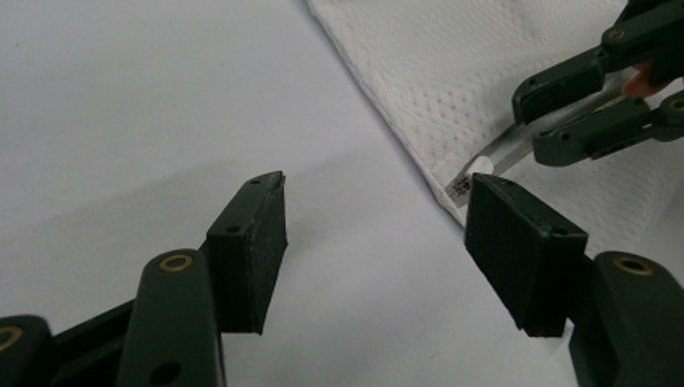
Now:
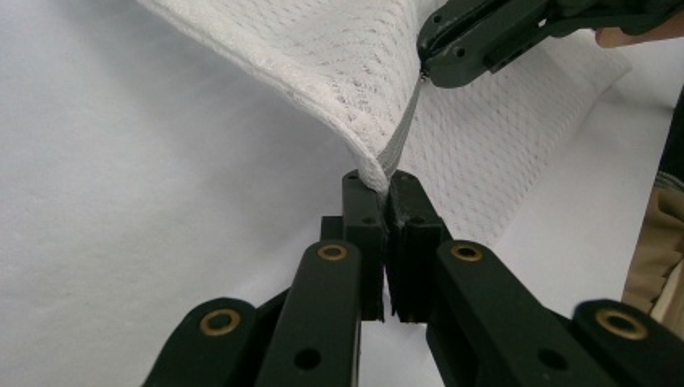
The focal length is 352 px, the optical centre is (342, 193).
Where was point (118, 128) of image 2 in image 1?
[313, 119]
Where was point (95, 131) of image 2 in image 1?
[300, 118]
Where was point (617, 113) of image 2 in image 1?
out of view
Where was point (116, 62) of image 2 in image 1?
[317, 75]
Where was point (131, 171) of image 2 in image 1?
[318, 149]
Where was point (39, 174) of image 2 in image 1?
[265, 140]
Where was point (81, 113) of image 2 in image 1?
[293, 105]
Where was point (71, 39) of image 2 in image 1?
[292, 57]
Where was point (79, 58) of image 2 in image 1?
[295, 70]
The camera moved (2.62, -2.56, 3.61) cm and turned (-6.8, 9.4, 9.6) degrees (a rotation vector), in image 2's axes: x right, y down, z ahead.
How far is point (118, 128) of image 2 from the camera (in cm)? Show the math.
Match in image 1: (313, 119)
Lens distortion: small
Without the rotation = (313, 119) rotated by (6.8, -9.4, -9.6) degrees = (235, 82)
Shift in x = 235 - 118 = 117 px
Pixels from centre = 235 - 342 = -107 px
Depth = (focal length * move right - pixels from centre * move ahead) / shift = (352 * 2.62 - (-107) * 3.61) / 117 = (922.24 - (-386.27)) / 117 = 1308.51 / 117 = 11.2 cm
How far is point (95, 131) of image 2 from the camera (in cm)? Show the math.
Match in image 1: (300, 118)
Lens distortion: small
Without the rotation = (300, 118) rotated by (6.8, -9.4, -9.6) degrees = (221, 83)
Shift in x = 221 - 95 = 126 px
Pixels from centre = 221 - 342 = -121 px
Depth = (focal length * move right - pixels from centre * move ahead) / shift = (352 * 2.62 - (-121) * 3.61) / 126 = (922.24 - (-436.81)) / 126 = 1359.05 / 126 = 10.8 cm
